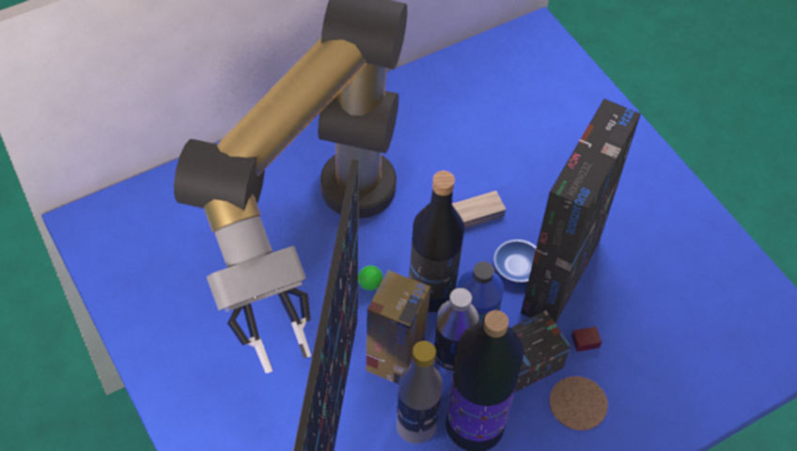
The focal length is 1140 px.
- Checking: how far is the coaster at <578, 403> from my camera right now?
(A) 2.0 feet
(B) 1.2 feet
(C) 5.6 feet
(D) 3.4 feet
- (C)
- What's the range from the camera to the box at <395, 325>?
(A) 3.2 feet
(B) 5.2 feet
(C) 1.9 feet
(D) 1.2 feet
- (B)
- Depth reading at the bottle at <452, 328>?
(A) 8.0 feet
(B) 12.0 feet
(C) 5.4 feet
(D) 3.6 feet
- (C)
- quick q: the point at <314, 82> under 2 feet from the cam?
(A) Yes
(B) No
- (B)
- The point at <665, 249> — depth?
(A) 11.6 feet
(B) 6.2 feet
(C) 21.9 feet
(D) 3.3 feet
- (B)
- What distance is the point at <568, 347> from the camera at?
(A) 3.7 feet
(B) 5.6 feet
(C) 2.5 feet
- (B)
